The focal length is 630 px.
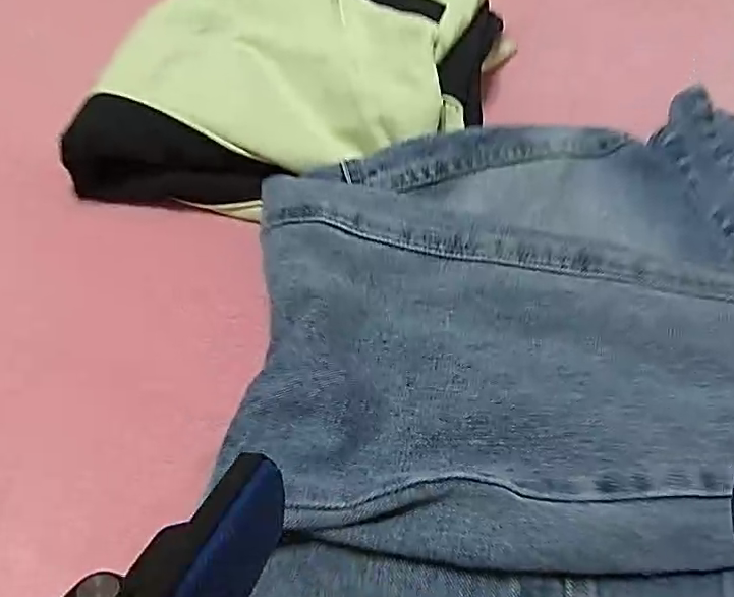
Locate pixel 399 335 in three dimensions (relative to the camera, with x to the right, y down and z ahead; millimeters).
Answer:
(15, 17, 294)

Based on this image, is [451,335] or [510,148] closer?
[451,335]

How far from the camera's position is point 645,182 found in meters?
0.366

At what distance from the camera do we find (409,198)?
13.32 inches

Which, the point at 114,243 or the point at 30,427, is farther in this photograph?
the point at 114,243

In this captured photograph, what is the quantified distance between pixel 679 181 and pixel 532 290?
0.151 m

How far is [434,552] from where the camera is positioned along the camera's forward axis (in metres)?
0.222

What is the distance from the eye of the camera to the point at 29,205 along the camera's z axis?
1.305 ft

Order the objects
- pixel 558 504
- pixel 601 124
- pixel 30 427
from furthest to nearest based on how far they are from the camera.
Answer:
1. pixel 601 124
2. pixel 30 427
3. pixel 558 504

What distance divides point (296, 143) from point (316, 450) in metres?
0.196

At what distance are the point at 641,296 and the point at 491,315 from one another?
0.265 ft

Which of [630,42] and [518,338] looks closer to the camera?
[518,338]

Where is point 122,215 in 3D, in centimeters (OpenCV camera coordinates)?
(-15.8, -5.1, 37.7)

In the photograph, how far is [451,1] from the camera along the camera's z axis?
42.6 cm

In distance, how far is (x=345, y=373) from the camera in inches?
10.75

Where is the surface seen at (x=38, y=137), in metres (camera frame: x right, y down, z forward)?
(-0.276, -0.127, 0.452)

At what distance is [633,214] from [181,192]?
27.7 cm

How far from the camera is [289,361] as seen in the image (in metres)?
0.274

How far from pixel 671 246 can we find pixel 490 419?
17.0 centimetres

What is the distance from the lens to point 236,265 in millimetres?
346

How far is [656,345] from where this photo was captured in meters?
0.284

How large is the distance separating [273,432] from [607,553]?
14.2 centimetres

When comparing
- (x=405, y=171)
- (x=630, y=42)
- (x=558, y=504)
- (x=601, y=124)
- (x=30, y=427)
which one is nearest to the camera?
(x=558, y=504)
